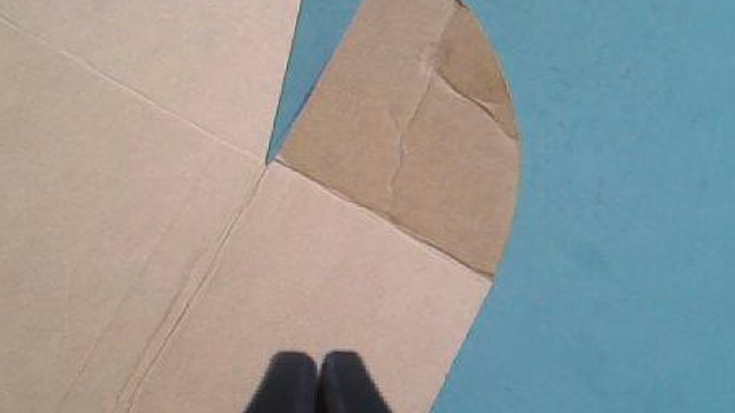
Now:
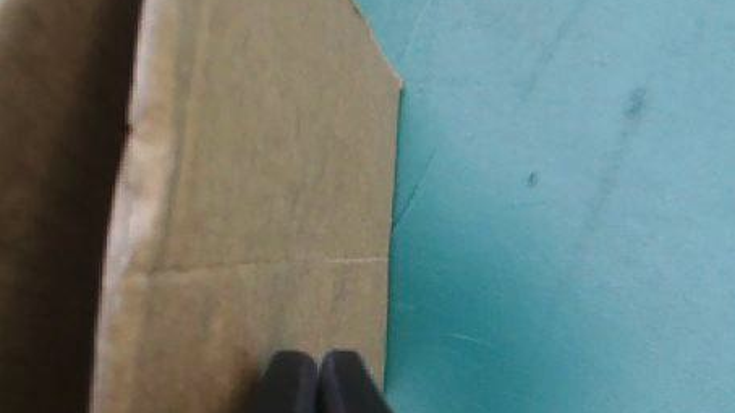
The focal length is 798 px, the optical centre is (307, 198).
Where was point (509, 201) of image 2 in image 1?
[380, 100]
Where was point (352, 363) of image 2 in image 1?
on the gripper
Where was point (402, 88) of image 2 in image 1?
[300, 17]
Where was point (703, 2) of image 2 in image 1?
out of view
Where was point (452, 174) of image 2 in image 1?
[338, 79]
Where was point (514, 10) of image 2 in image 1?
out of view
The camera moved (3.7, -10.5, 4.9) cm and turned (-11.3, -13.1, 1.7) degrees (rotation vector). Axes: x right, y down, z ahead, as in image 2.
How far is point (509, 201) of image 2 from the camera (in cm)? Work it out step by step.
In image 1: (380, 100)
Lens distortion: small
Without the rotation = (380, 100) rotated by (11.3, 13.1, -1.7) degrees = (574, -81)
Shift in y = -81 − 201 = -282 px
Pixels from centre = -81 − 198 = -279 px
Depth = (focal length × move down − pixels from centre × move ahead) / shift = (798 × (-10.5) − (-279) × 4.9) / (-282) = (-8379 − (-1367.1)) / (-282) = -7011.9 / (-282) = 24.9 cm
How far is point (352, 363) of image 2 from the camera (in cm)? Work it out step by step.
In image 1: it moves with the camera, so can't triangulate
Estimated depth ≈ 11.3 cm
